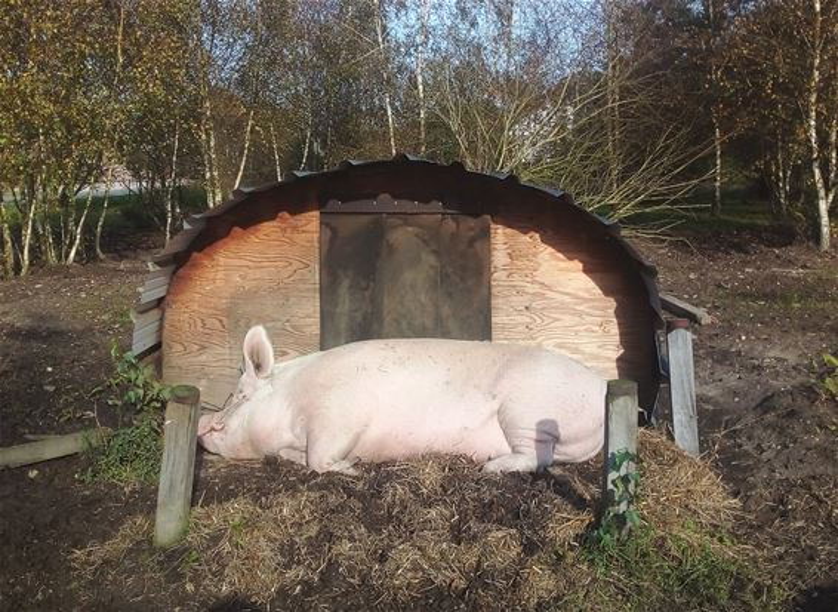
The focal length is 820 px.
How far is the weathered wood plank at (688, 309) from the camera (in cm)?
592.2
